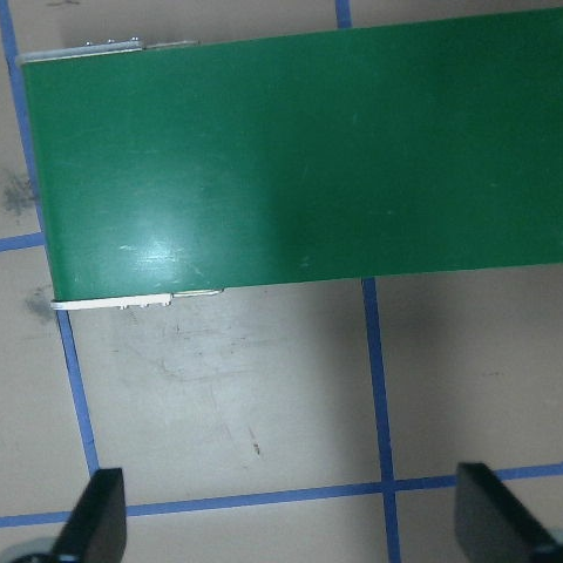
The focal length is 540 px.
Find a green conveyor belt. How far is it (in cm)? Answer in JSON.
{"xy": [334, 153], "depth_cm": 33.7}
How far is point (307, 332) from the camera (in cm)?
42.7
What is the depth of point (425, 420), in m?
0.434
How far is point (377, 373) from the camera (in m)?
0.429
